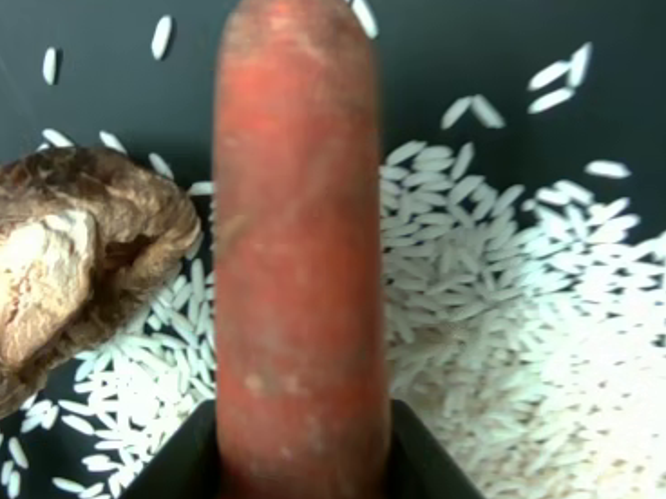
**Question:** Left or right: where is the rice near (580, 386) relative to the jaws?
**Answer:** Right

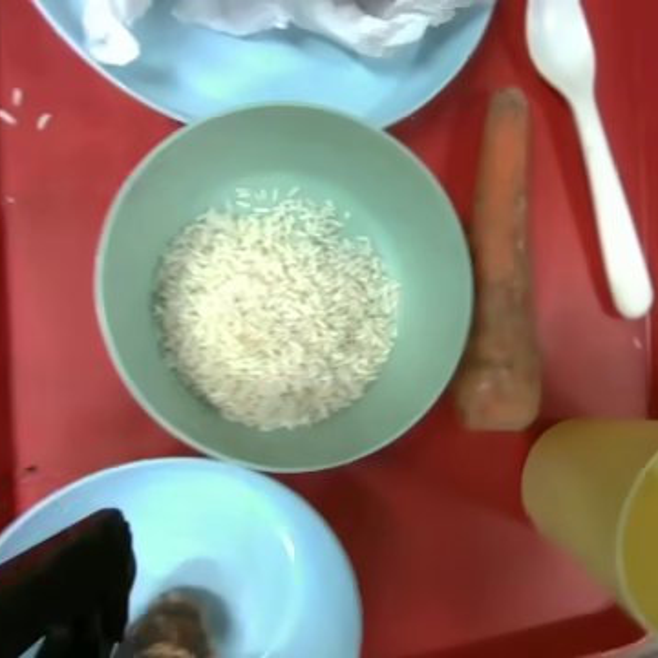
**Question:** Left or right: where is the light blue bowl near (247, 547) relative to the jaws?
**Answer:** Left

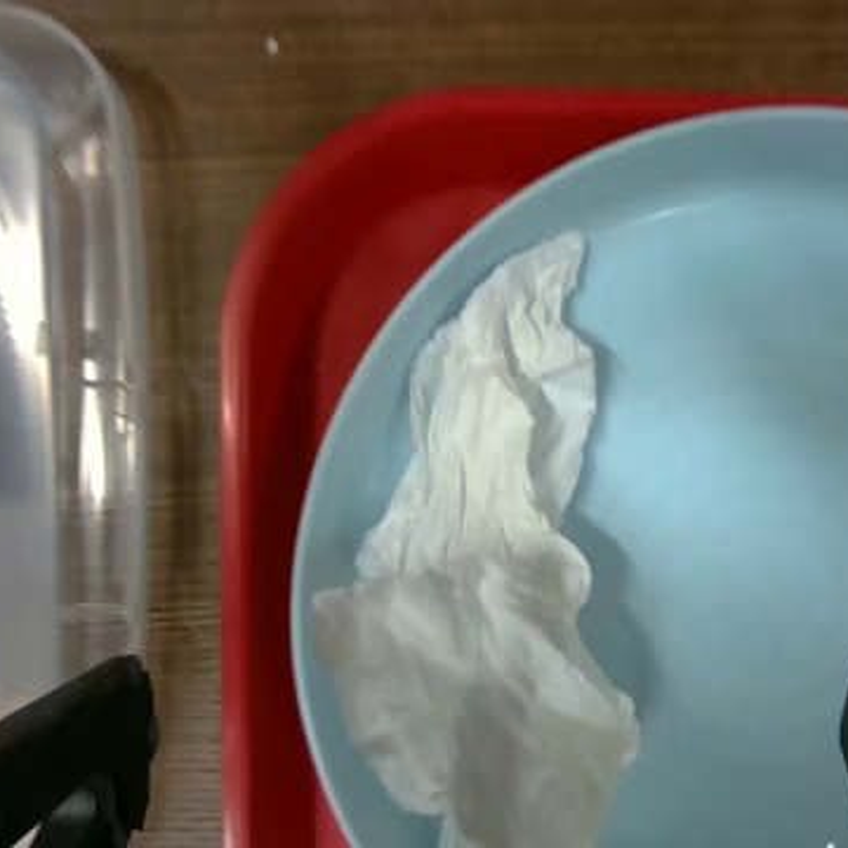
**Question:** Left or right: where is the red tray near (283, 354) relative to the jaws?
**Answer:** Left

